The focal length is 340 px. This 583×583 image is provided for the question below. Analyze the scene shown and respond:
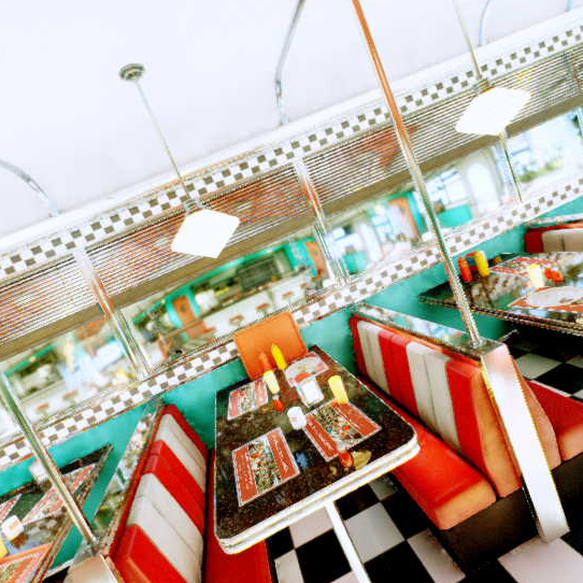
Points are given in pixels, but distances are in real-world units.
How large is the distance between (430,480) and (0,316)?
129 inches

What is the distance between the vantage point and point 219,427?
2410 millimetres

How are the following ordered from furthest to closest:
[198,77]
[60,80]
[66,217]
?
[66,217], [198,77], [60,80]

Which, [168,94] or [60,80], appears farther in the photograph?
[168,94]

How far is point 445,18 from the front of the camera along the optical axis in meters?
2.94

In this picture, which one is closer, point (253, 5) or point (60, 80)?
point (60, 80)

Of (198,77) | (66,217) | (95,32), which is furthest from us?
(66,217)

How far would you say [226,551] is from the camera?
57.5 inches

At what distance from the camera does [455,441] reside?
202 cm

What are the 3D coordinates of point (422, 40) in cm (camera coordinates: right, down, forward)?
(112, -217, 300)

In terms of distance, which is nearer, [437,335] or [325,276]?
[437,335]

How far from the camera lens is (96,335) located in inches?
113

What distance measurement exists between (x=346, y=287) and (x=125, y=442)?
241 cm

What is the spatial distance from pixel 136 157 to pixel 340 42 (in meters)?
1.79

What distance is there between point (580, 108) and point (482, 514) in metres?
4.00

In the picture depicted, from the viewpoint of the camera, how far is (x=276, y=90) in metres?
2.72

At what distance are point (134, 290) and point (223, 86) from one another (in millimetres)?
1737

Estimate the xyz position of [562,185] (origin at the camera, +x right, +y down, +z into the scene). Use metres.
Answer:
(2.73, -1.08, 3.64)

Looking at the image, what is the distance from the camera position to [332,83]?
291 centimetres

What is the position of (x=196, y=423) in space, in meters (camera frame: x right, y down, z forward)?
(-0.87, 1.19, 3.08)

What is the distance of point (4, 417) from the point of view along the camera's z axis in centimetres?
276

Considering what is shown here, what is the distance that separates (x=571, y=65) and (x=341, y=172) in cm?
261

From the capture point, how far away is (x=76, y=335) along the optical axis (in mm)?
2823
